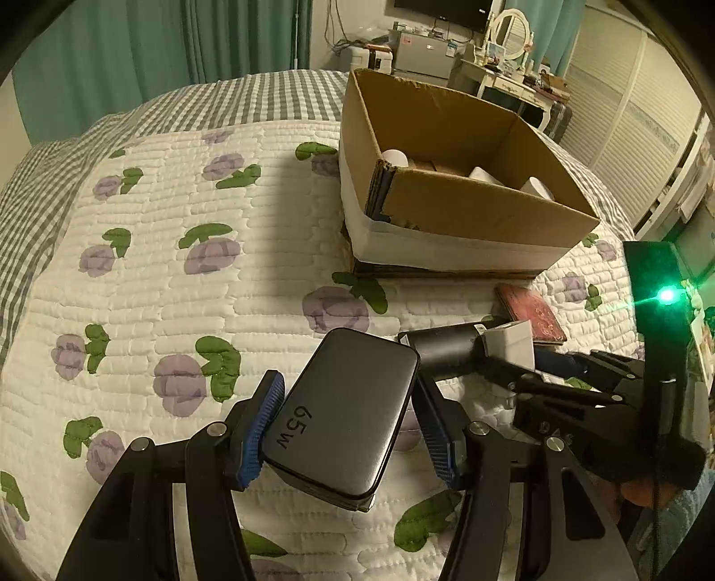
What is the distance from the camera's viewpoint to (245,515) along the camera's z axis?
4.46 inches

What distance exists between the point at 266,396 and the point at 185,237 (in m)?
0.19

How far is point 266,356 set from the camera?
0.17 metres

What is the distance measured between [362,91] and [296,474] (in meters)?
0.31

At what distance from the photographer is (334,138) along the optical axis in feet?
0.96

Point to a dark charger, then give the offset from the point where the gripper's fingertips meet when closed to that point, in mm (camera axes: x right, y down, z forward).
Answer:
(342,414), offset (-1, 2, -41)

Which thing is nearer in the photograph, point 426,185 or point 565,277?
point 426,185

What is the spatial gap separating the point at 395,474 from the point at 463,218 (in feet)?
0.52

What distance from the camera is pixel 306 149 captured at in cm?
27.9

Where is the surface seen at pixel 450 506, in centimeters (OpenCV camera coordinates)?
(6.0, 11.6, 12.0)

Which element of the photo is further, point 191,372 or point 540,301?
point 540,301

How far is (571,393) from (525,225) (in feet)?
0.39

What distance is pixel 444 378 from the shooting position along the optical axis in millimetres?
183

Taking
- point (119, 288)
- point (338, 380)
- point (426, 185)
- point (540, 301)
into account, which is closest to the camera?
point (338, 380)

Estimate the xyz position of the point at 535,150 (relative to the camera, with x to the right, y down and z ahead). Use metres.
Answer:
(0.217, -0.179, 0.222)

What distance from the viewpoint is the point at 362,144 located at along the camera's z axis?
0.501 ft

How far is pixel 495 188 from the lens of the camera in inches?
5.17

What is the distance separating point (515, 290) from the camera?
233 millimetres
